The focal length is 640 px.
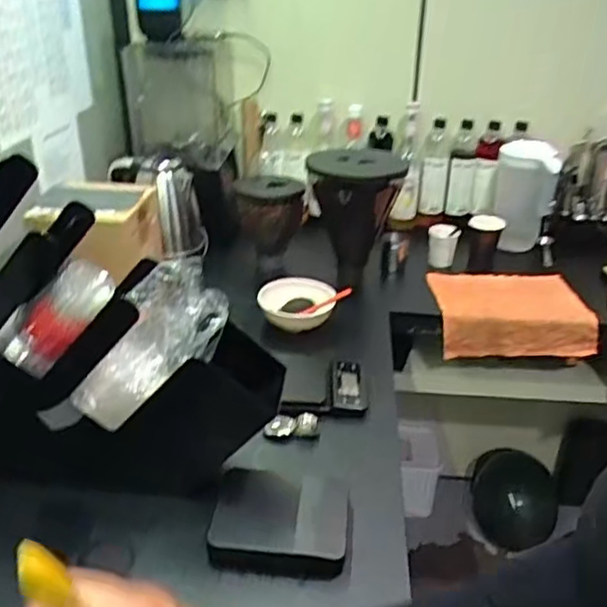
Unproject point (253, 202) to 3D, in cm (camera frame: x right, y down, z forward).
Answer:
(-10.0, -20.3, 129.3)

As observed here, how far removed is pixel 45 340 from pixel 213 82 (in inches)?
31.08

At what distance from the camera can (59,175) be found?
123.3 centimetres

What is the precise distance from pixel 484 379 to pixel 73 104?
42.19 inches

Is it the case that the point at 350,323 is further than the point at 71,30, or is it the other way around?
the point at 350,323

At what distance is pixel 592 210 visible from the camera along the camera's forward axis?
1.657m

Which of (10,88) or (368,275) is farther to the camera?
(368,275)

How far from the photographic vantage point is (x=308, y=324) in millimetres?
1167

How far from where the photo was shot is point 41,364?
0.751 m

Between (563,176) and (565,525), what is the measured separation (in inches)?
46.64

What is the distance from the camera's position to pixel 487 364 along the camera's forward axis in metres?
1.470

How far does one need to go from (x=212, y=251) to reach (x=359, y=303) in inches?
14.19

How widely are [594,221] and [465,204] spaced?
35.2 centimetres

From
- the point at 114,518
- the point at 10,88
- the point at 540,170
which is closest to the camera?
the point at 114,518

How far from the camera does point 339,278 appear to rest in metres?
1.456

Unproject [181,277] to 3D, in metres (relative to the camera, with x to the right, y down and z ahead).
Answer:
(-0.144, -0.031, 0.762)

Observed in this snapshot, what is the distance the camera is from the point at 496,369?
4.841 feet

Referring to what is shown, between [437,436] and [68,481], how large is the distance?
1.436m

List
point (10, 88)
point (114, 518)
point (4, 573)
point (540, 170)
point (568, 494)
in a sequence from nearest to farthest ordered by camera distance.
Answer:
point (4, 573) → point (114, 518) → point (10, 88) → point (540, 170) → point (568, 494)

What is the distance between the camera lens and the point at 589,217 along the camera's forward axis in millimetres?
1674

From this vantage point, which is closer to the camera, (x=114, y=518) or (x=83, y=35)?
(x=114, y=518)

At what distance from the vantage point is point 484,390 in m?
1.514

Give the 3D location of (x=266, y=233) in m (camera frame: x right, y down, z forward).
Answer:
(-0.077, -0.145, 1.337)
